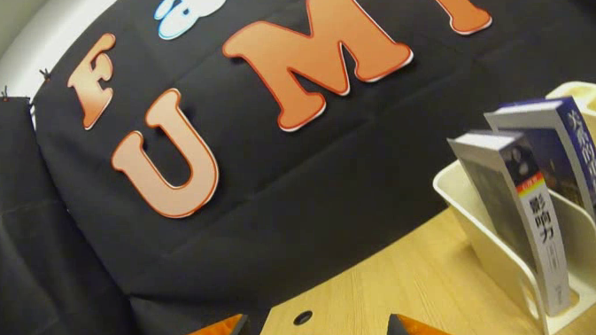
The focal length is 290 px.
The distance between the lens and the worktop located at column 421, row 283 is 47 centimetres.
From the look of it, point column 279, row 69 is 62 centimetres from the camera.
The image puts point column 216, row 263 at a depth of 75 centimetres.
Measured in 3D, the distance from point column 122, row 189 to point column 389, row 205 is 78 centimetres.
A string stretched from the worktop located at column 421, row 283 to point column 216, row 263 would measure 56 centimetres.
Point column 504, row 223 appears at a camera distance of 28 centimetres.
